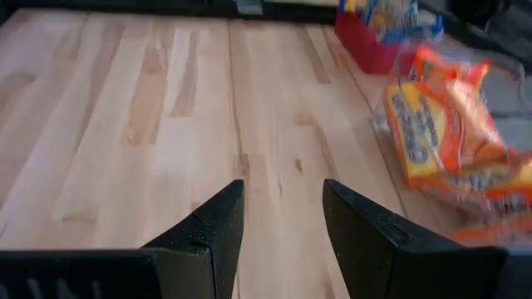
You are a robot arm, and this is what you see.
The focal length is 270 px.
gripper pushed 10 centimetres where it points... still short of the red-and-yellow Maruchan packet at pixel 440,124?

yes

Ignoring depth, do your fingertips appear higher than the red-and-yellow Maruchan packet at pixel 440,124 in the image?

No.

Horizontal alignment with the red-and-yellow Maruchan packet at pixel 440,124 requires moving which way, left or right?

Right, that's it.

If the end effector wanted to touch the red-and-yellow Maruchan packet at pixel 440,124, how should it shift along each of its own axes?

Go 19.5 centimetres right, 2.9 centimetres down and 20.7 centimetres forward.

